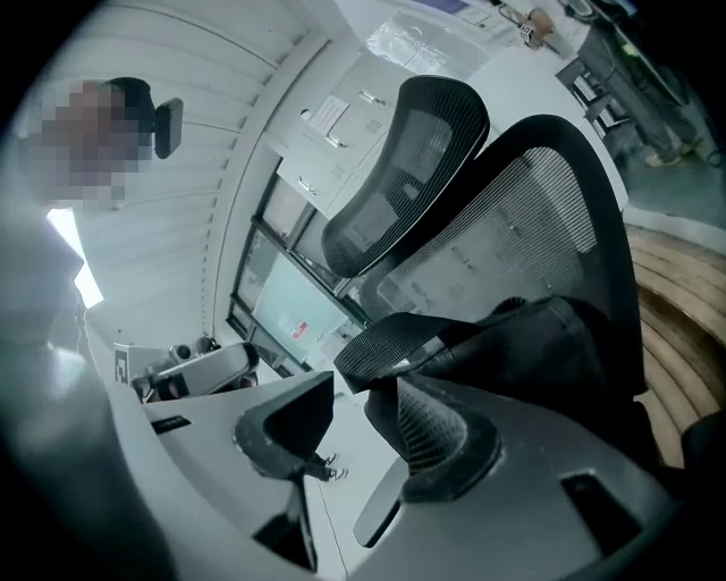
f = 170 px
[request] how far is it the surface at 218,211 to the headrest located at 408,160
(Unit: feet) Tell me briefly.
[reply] The estimated distance from the headrest located at 408,160 to the surface at 218,211 is 8.0 ft.
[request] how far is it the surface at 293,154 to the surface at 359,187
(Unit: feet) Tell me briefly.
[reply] The estimated distance from the surface at 359,187 to the surface at 293,154 is 1.6 ft.
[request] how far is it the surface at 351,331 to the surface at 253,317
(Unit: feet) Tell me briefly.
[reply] The estimated distance from the surface at 253,317 to the surface at 351,331 is 6.3 ft.
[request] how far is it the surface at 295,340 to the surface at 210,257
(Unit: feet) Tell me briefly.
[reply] The estimated distance from the surface at 210,257 to the surface at 295,340 is 6.1 ft.
